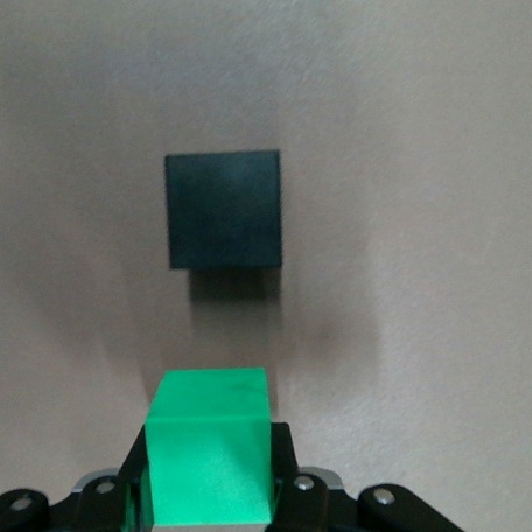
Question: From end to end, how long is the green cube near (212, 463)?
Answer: 5.1 cm

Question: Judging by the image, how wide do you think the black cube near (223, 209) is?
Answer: 3.3 cm

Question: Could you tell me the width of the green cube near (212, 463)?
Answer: 3.4 cm

